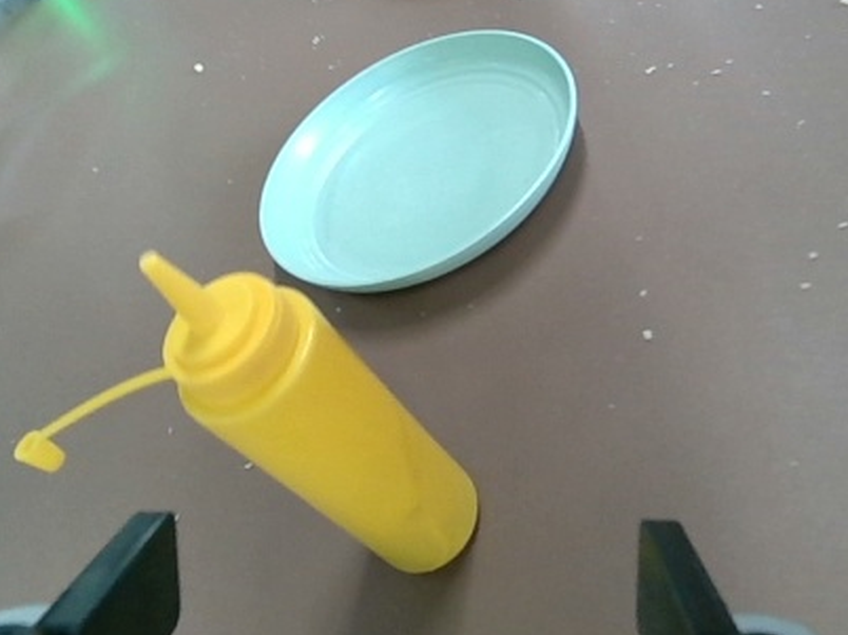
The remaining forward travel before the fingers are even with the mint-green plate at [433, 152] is 33.5 cm.
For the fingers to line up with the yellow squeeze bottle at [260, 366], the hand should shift 4.6 cm left.
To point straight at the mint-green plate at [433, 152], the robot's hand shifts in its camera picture up.
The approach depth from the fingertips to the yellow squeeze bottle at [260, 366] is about 6.4 cm.
